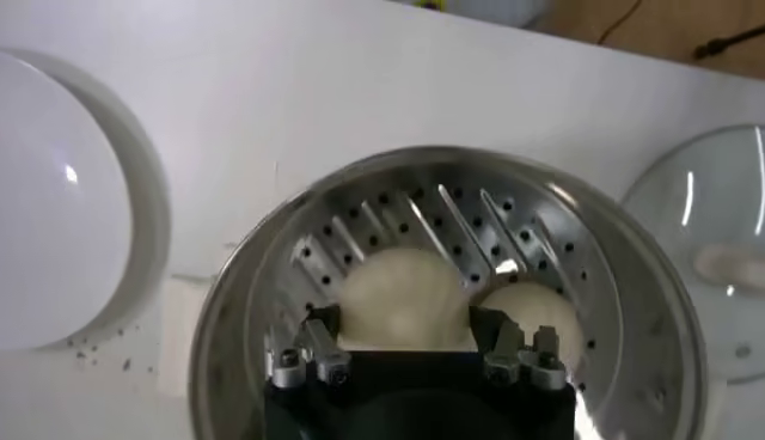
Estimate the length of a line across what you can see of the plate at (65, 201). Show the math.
True size ≈ 27.8 cm
Opposite edges: (65, 90), (65, 337)
Size in the image = 337 - 90 = 247 px
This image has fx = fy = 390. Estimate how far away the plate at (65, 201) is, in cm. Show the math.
Distance = focal length × true size / size in the image = 390 × 27.8 / 247 = 43.9 cm
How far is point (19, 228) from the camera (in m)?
0.43
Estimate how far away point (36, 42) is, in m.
0.40
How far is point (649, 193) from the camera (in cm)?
41.5
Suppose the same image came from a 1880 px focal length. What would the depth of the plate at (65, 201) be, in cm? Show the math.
Distance = focal length × true size / size in the image = 1880 × 27.8 / 247 = 211.6 cm
